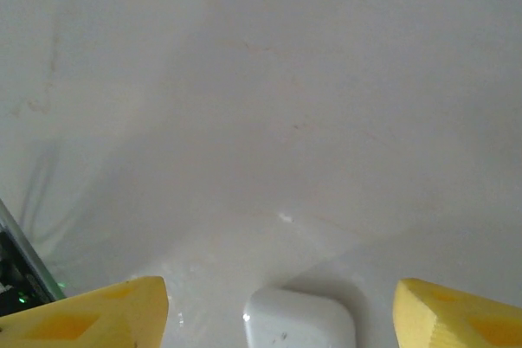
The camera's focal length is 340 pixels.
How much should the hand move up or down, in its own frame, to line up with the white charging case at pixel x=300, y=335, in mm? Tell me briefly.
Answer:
Around 77 millimetres down, I think.
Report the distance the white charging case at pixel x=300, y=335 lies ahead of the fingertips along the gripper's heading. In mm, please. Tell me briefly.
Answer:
The white charging case at pixel x=300, y=335 is 46 millimetres ahead.
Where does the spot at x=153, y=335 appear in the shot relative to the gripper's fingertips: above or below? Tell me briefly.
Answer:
In the shot, the spot at x=153, y=335 is below the gripper's fingertips.
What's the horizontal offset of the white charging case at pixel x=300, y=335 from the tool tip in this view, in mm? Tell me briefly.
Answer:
That's 11 millimetres right.
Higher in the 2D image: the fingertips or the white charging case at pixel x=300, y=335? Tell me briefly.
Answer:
The fingertips are higher in the 2D image.
